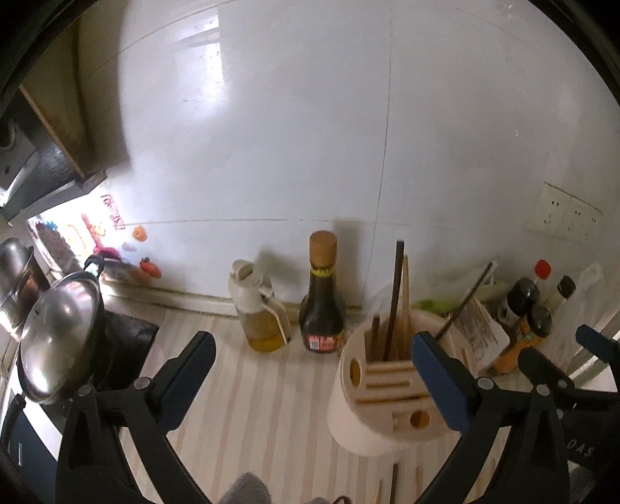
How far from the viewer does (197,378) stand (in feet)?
0.28

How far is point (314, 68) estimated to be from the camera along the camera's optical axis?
17.6cm

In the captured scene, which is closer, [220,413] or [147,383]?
[147,383]

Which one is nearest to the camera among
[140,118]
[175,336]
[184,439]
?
[140,118]

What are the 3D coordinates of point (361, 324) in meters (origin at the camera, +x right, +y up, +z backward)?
(0.050, -0.059, -0.231)

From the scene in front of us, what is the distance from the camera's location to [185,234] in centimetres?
34.2

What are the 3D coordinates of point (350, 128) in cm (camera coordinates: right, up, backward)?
(4.0, 14.6, -22.0)

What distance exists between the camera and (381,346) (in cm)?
22.6

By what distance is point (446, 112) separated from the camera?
0.19 meters

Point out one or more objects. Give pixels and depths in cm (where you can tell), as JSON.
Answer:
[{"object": "steel lid", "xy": [58, 333]}, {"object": "dark sauce bottle", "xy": [321, 302], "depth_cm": 31.4}, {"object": "white round utensil holder", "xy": [360, 430], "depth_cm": 17.1}, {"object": "dark chopstick", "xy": [395, 294]}, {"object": "oil dispenser", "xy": [255, 310], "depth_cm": 32.2}]

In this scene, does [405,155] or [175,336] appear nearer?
[405,155]

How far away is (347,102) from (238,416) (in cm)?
46.3

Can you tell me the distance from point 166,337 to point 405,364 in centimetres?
46.5

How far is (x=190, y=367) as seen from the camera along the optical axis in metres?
0.08

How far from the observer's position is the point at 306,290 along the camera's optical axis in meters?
0.40

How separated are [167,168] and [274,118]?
166 mm

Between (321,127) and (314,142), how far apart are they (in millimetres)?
19

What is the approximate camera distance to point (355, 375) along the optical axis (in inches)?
7.82
